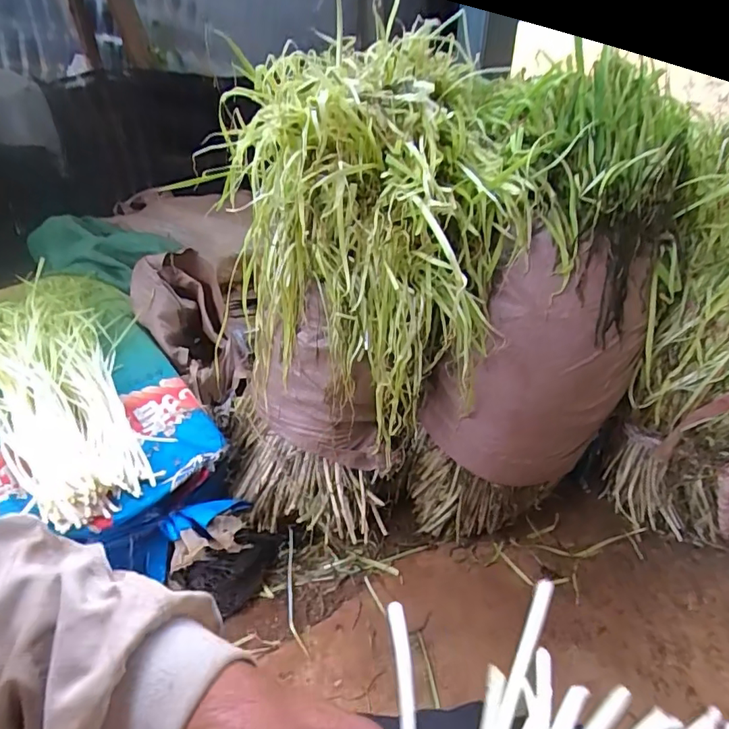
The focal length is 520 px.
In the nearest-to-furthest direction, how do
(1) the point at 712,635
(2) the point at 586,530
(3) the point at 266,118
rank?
(3) the point at 266,118
(1) the point at 712,635
(2) the point at 586,530

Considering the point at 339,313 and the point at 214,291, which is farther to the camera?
the point at 214,291

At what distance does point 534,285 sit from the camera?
67.8 centimetres

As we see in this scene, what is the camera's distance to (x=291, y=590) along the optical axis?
79.2cm

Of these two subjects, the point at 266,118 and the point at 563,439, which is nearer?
the point at 266,118

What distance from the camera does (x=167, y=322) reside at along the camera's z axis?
0.986 meters

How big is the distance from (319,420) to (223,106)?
1.451ft

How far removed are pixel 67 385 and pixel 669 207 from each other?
3.004 ft

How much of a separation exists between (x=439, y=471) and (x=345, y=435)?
0.169 m

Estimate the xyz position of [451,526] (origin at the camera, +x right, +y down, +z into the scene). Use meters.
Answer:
(0.143, 0.267, 0.852)

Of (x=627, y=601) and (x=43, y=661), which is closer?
(x=43, y=661)

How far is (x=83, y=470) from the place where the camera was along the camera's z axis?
700mm

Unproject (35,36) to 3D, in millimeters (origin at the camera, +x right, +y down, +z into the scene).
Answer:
(-881, -879, 1386)

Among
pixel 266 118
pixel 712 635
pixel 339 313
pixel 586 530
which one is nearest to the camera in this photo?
pixel 266 118

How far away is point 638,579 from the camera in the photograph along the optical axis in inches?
32.24

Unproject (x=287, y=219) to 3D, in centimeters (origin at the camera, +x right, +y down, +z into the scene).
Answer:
(-9.6, -18.1, 64.8)

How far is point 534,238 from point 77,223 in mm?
1071

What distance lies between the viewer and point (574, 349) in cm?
70.8

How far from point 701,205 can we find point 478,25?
0.544 metres

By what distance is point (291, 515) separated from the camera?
825mm

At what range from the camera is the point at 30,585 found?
0.255 metres

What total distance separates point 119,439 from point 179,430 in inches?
3.40

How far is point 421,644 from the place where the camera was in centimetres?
73.3
